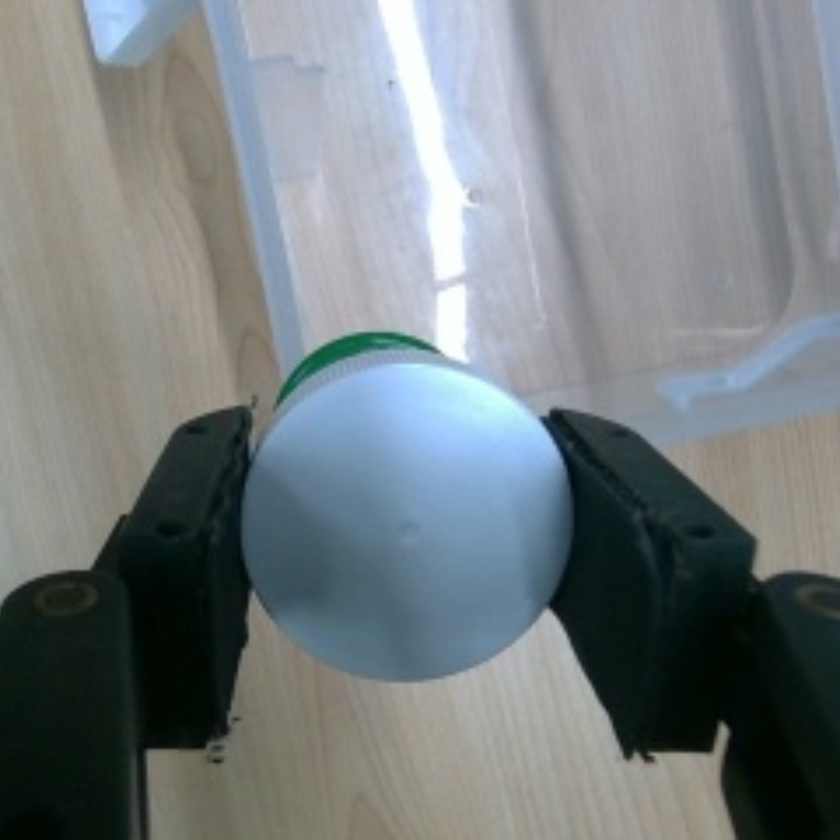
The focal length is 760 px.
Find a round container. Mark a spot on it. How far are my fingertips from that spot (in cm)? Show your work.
Where the fingertips would meet: pixel (391, 463), depth: about 11.2 cm
Round container: pixel (407, 523), depth: about 8.8 cm
Ahead = object depth - fingertip depth = 8.8 - 11.2 = -2.4 cm
Right of the fingertips: about 0.0 cm
Down from the fingertips: about 0.5 cm
Total distance = sqrt(ahead^2 + right^2 + down^2) = sqrt((-2.4)^2 + 0.0^2 + 0.5^2) = 2.5 cm
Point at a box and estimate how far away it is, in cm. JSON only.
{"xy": [705, 208], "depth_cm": 27.0}
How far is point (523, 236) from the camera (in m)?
0.268
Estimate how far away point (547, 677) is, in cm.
28.0
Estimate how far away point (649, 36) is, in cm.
26.5
